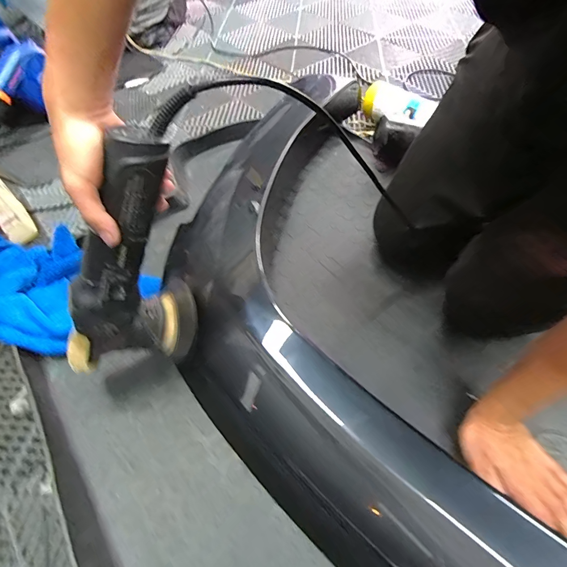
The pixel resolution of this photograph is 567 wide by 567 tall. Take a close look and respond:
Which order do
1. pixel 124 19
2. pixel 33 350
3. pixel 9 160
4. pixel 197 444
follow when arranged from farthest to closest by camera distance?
pixel 9 160 → pixel 33 350 → pixel 197 444 → pixel 124 19

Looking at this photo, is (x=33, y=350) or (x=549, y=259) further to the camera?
(x=33, y=350)

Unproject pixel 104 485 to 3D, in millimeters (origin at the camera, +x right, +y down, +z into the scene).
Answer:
(-217, 245, 426)

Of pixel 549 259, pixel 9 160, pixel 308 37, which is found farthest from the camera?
pixel 308 37

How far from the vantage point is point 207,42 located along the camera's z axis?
1200 mm

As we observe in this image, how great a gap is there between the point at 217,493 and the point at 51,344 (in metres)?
0.326

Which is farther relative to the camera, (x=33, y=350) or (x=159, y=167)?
(x=33, y=350)

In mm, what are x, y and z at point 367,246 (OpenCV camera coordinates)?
(158, -69, 659)

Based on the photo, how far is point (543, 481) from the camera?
39.5 centimetres

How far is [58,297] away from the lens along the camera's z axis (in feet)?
1.881

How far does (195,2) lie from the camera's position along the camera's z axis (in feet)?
4.431

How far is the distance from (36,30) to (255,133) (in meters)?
0.849

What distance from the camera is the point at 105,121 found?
0.337 meters

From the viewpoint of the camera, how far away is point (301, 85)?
815 mm

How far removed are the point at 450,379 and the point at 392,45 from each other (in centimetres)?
112.5

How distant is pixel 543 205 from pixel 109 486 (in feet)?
2.019

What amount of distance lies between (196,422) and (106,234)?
279 mm

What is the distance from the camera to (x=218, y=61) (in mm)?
1109

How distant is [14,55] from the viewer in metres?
0.838

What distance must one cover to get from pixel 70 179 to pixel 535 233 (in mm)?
499

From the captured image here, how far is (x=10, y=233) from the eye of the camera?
0.651 m

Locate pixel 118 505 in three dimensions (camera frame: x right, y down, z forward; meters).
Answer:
(-0.194, 0.261, 0.413)

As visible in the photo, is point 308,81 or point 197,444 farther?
point 308,81
